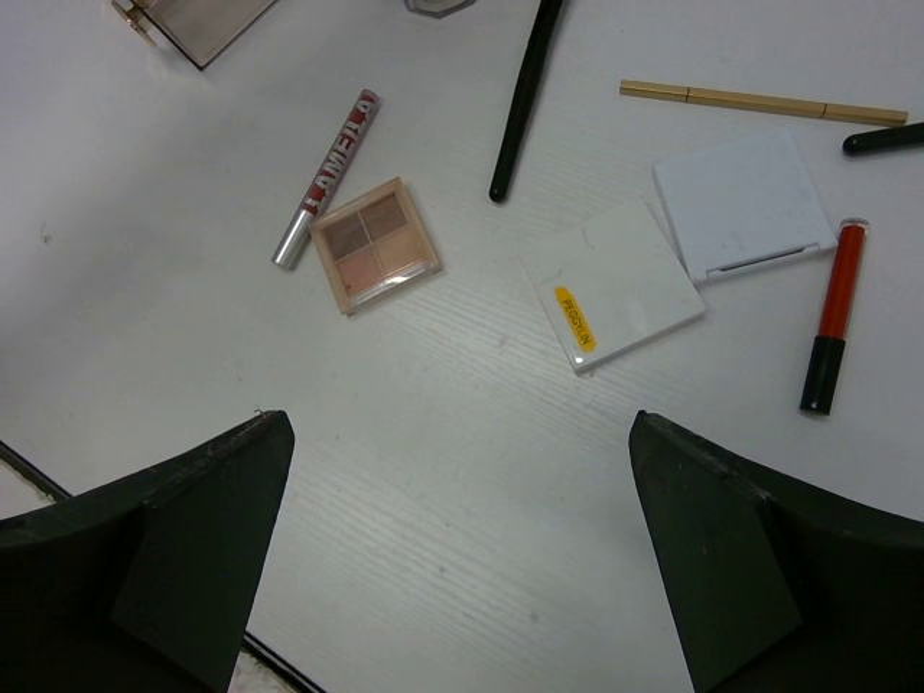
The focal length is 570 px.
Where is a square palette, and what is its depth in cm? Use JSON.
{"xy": [373, 244], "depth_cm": 35.4}
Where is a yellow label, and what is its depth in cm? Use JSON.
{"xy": [575, 318], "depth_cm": 31.1}
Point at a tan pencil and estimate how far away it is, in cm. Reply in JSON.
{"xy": [669, 93], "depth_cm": 33.4}
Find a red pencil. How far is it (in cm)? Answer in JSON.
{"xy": [826, 360], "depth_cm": 27.7}
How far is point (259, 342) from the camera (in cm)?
36.4
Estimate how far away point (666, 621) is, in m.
0.28
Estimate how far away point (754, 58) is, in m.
0.33
